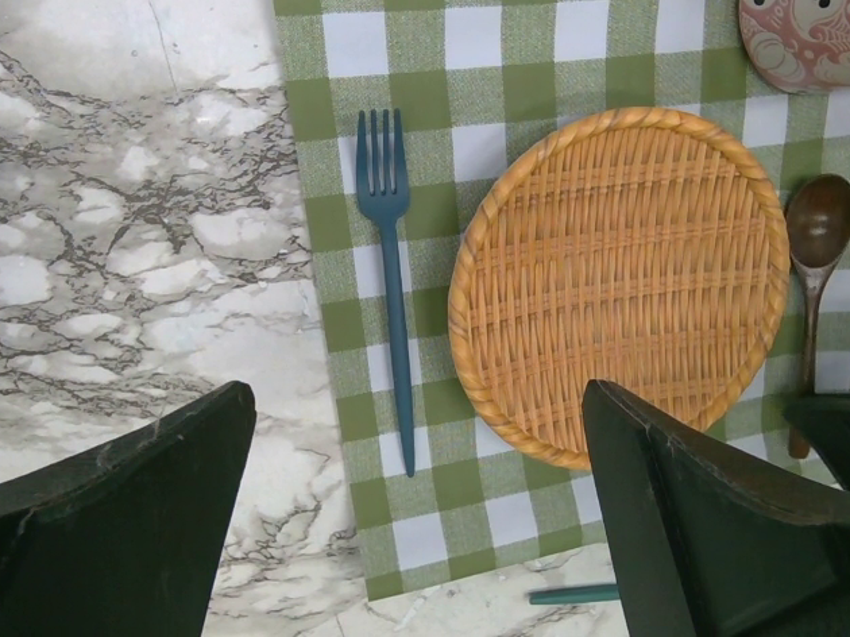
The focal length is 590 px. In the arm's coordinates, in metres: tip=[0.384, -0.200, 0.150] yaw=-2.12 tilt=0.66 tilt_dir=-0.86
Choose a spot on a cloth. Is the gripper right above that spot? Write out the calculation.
Cloth: pixel (497, 62)
Where the gripper would land: (366, 294)
Error right in the picture ≈ 0.059 m
Error up in the picture ≈ 0.101 m
Picture right, in the arm's axes = (cos(yaw), sin(yaw)) = (cos(-2.12), sin(-2.12)) = (-0.522, -0.853)
Picture up, in the arm's axes = (-sin(yaw), cos(yaw)) = (0.853, -0.522)
Move = error right × picture right + error up × picture up = 0.059 × (-0.522, -0.853) + 0.101 × (0.853, -0.522) = (0.055, -0.103) m
Target = tip + move = (0.384, -0.200) + (0.055, -0.103) = (0.439, -0.303) m
Length of the move = √(0.055² + (-0.103)²) = 0.117 m
Lined up (within 0.02 m)? 0.117 ≥ 0.02, so no
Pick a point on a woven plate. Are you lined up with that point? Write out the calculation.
Woven plate: pixel (621, 278)
Where the gripper would land: (366, 294)
Error right in the picture ≈ 0.126 m
Error up in the picture ≈ 0.003 m
Picture right, in the arm's axes = (cos(yaw), sin(yaw)) = (cos(-2.12), sin(-2.12)) = (-0.522, -0.853)
Picture up, in the arm's axes = (-sin(yaw), cos(yaw)) = (0.853, -0.522)
Move = error right × picture right + error up × picture up = 0.126 × (-0.522, -0.853) + 0.003 × (0.853, -0.522) = (-0.063, -0.109) m
Target = tip + move = (0.384, -0.200) + (-0.063, -0.109) = (0.321, -0.309) m
Length of the move = √((-0.063)² + (-0.109)²) = 0.126 m
Lined up (within 0.02 m)? 0.126 ≥ 0.02, so no
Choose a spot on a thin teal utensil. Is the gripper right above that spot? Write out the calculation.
Thin teal utensil: pixel (382, 170)
Where the gripper would land: (366, 294)
Error right in the picture ≈ 0.008 m
Error up in the picture ≈ 0.055 m
Picture right, in the arm's axes = (cos(yaw), sin(yaw)) = (cos(-2.12), sin(-2.12)) = (-0.522, -0.853)
Picture up, in the arm's axes = (-sin(yaw), cos(yaw)) = (0.853, -0.522)
Move = error right × picture right + error up × picture up = 0.008 × (-0.522, -0.853) + 0.055 × (0.853, -0.522) = (0.043, -0.036) m
Target = tip + move = (0.384, -0.200) + (0.043, -0.036) = (0.427, -0.236) m
Length of the move = √(0.043² + (-0.036)²) = 0.056 m
Lined up (within 0.02 m)? 0.056 ≥ 0.02, so no
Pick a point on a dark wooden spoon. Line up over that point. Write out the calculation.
Dark wooden spoon: pixel (823, 205)
Where the gripper would land: (366, 294)
Error right in the picture ≈ 0.235 m
Error up in the picture ≈ 0.039 m
Picture right, in the arm's axes = (cos(yaw), sin(yaw)) = (cos(-2.12), sin(-2.12)) = (-0.522, -0.853)
Picture up, in the arm's axes = (-sin(yaw), cos(yaw)) = (0.853, -0.522)
Move = error right × picture right + error up × picture up = 0.235 × (-0.522, -0.853) + 0.039 × (0.853, -0.522) = (-0.089, -0.221) m
Target = tip + move = (0.384, -0.200) + (-0.089, -0.221) = (0.295, -0.421) m
Length of the move = √((-0.089)² + (-0.221)²) = 0.238 m
Lined up already (within 0.02 m)? 0.238 ≥ 0.02, so no
